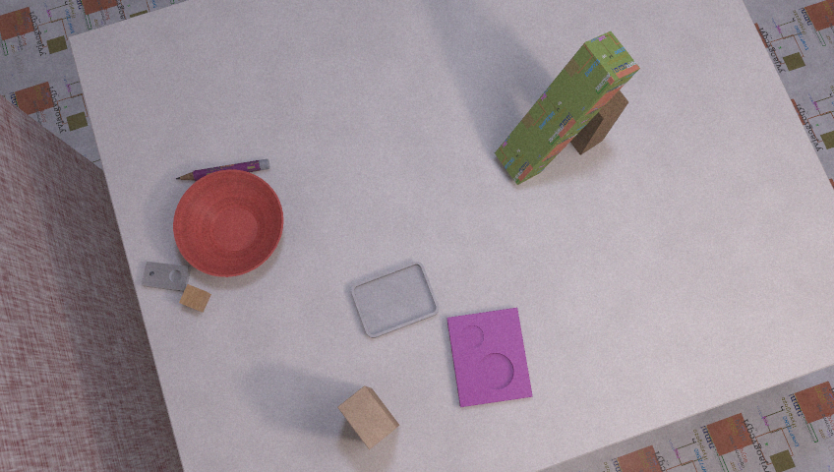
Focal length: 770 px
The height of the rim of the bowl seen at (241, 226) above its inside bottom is 42mm.
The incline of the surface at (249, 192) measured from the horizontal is 44 deg.
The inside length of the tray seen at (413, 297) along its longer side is 100mm.
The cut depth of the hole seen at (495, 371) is 7mm.
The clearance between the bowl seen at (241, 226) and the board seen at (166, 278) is 29mm.
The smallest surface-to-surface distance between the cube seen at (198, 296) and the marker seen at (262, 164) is 154mm.
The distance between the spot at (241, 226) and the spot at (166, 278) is 126mm.
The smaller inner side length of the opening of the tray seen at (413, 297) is 72mm.
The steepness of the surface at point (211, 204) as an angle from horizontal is 43 deg.
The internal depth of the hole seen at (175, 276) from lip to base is 10mm.
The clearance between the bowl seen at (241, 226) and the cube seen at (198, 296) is 29mm.
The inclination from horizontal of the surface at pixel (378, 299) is 0 deg.
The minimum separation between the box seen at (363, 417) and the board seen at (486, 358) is 86mm.
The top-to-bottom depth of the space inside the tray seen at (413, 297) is 9mm.
